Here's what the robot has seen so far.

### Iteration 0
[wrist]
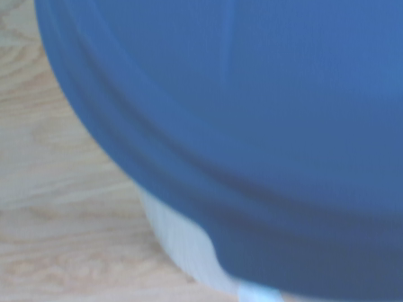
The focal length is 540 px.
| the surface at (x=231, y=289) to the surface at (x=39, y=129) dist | 14.2 centimetres |

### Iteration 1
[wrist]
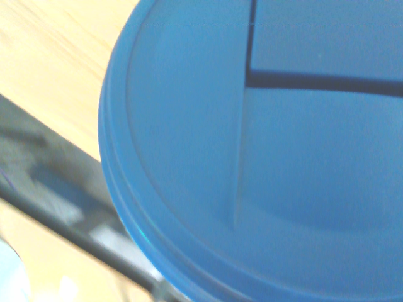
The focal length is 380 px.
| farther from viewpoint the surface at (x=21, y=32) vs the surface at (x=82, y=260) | the surface at (x=82, y=260) |
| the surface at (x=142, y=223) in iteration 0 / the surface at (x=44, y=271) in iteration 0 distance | 5.6 centimetres |
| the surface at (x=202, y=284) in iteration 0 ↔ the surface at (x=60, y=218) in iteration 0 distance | 8.5 centimetres |
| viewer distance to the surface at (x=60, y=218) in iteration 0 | 29.9 centimetres |
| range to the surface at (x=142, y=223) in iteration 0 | 29.9 centimetres |
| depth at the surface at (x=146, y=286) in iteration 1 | 49.4 centimetres |
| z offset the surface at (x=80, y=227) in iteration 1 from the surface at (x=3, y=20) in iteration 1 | 10.8 centimetres |
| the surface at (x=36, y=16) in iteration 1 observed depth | 36.8 centimetres |
